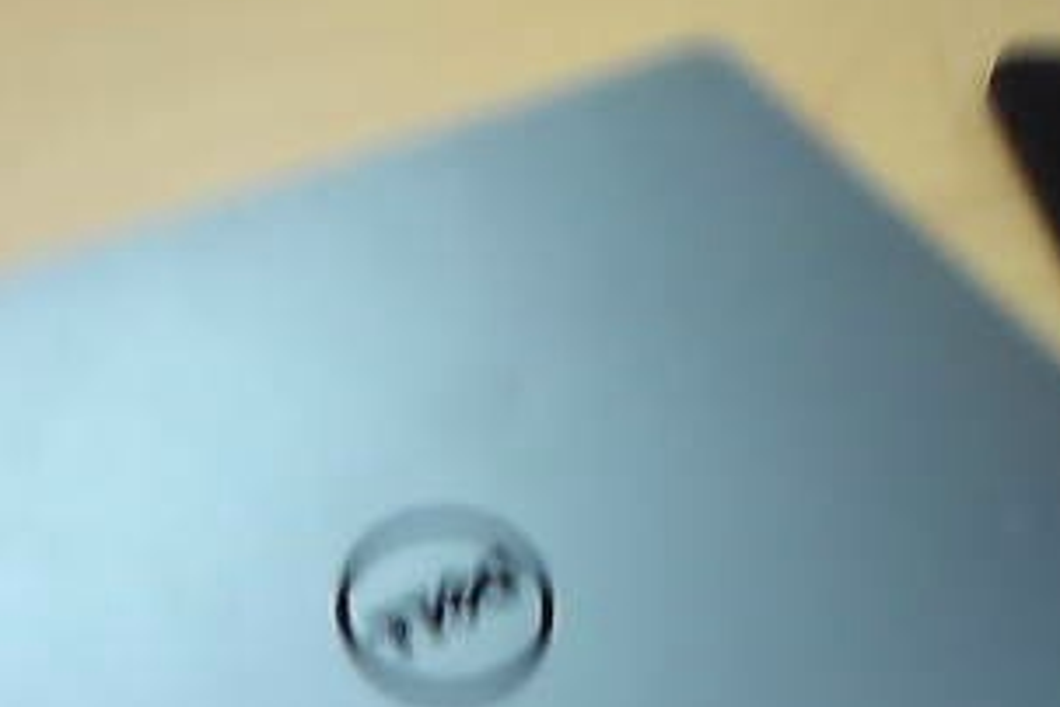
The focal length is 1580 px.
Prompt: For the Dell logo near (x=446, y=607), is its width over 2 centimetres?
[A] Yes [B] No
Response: [A]

